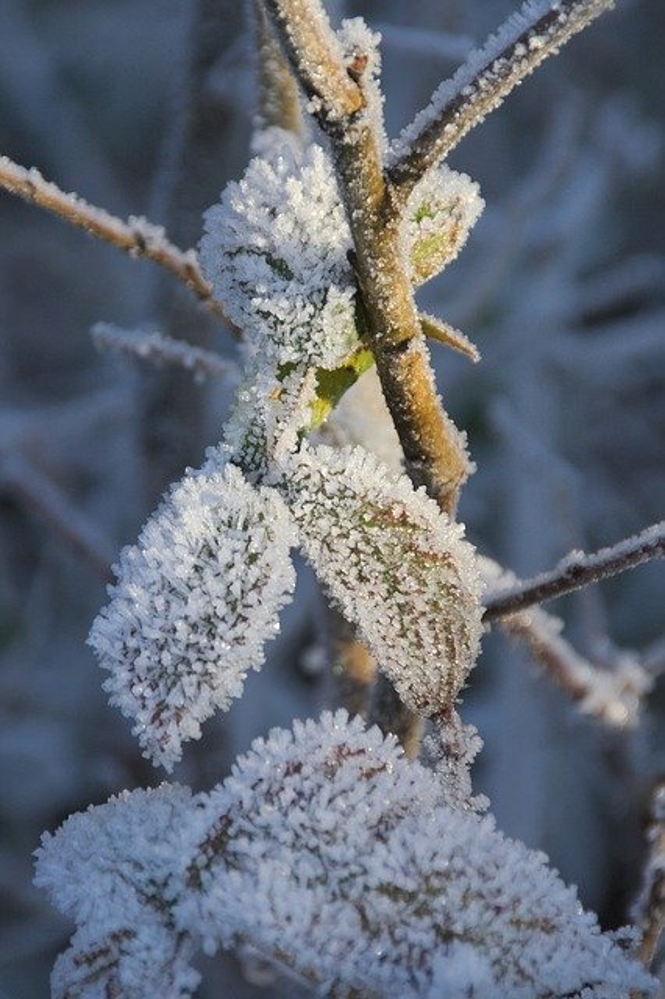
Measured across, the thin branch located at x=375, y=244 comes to 0.6 cm.
